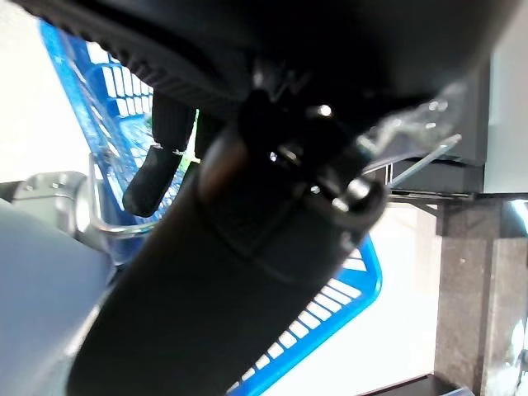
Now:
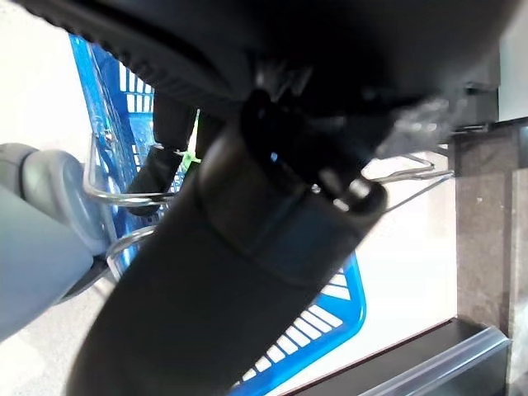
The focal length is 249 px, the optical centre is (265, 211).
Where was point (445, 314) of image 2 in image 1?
[422, 370]
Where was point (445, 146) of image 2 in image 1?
[435, 206]
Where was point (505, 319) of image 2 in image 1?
[478, 382]
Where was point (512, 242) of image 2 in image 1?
[489, 307]
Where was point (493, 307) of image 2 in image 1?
[468, 368]
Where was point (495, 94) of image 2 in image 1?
[481, 169]
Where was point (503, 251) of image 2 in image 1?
[481, 313]
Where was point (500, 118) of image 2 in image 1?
[485, 190]
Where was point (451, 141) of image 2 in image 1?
[441, 202]
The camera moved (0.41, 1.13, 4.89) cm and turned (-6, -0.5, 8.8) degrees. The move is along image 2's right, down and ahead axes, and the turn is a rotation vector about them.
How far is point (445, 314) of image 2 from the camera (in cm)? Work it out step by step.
In image 1: (422, 370)
Lens distortion: small
Without the rotation = (422, 370) rotated by (6, 0.5, -8.8) degrees = (436, 312)
Parallax in x = 436 - 445 = -9 px, too small to triangulate
Depth by eye ≈ 81.8 cm
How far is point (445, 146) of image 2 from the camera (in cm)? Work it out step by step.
In image 1: (435, 206)
Lens distortion: small
Without the rotation = (435, 206) rotated by (6, 0.5, -8.8) degrees = (436, 153)
Parallax in x = 436 - 445 = -9 px, too small to triangulate
Depth by eye ≈ 73.8 cm
